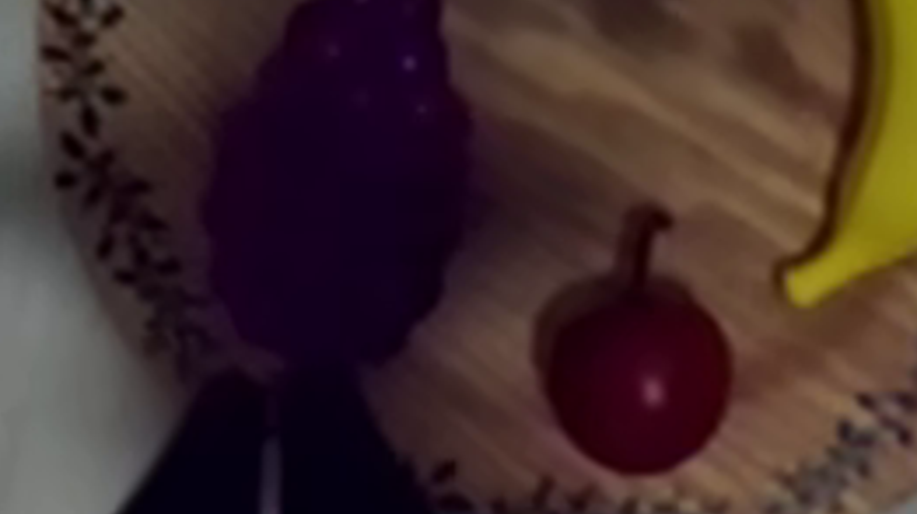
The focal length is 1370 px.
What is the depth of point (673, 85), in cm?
34.5
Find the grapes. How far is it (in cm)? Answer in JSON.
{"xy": [337, 166], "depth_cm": 32.2}
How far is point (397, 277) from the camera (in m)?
0.32
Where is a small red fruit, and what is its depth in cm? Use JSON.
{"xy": [638, 372], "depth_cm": 31.2}
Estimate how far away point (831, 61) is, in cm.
33.7
